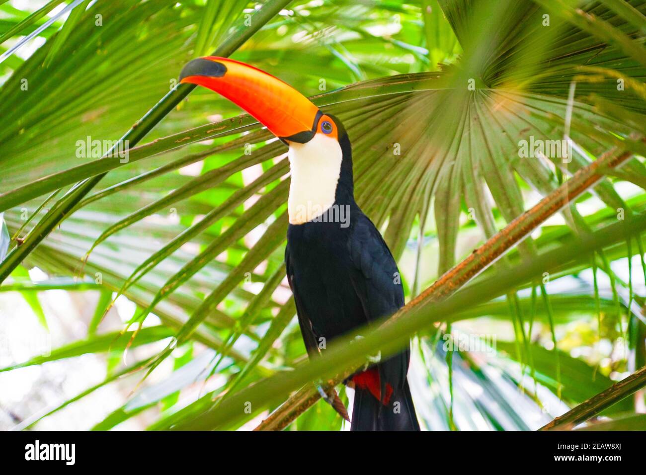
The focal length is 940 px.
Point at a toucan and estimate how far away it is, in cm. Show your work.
Location: (324, 237)
Opposite edges: (252, 66), (402, 429)
Apparent size = sqrt((402 - 252)^2 + (429 - 66)^2) = 393 px
Physical size: about 49.8 cm
Depth = focal length * physical size / apparent size = 940 * 49.8 / 393 = 119.1 cm
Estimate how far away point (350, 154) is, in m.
1.198
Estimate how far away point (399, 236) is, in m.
1.166
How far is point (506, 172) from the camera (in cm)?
105.9
